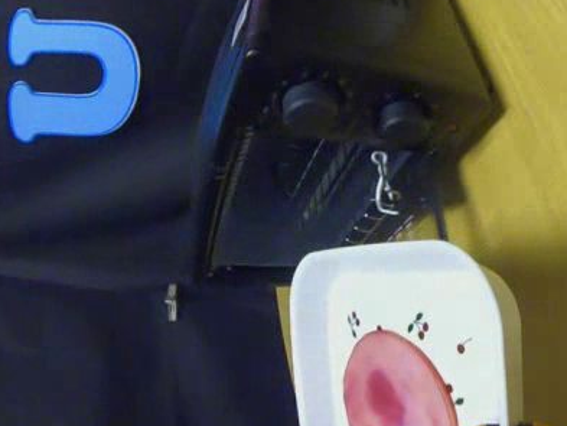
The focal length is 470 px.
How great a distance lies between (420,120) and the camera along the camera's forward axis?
29.3 cm

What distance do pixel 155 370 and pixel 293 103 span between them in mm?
1074

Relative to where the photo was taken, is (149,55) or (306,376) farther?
(149,55)

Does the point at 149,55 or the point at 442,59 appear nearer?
the point at 442,59

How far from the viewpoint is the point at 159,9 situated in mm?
782

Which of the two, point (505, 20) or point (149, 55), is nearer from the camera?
point (505, 20)

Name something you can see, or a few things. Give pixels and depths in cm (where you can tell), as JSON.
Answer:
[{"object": "plate", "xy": [344, 299]}, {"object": "toaster oven", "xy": [344, 119], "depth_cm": 30.3}, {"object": "black cloth wall", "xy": [55, 379]}]

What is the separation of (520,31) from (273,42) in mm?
192

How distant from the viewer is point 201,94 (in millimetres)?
977

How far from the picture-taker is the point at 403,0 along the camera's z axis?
1.138 ft

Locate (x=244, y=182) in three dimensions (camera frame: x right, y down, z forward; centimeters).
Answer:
(-3.1, -2.6, 36.5)

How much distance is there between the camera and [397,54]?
0.297m

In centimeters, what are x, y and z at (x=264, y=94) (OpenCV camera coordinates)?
(-1.6, -8.1, 28.6)

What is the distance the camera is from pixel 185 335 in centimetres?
119.9

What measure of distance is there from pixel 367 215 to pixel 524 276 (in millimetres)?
140

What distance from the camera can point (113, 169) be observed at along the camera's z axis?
1.137 m

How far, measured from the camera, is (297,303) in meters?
0.263

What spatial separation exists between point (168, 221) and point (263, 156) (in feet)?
3.221
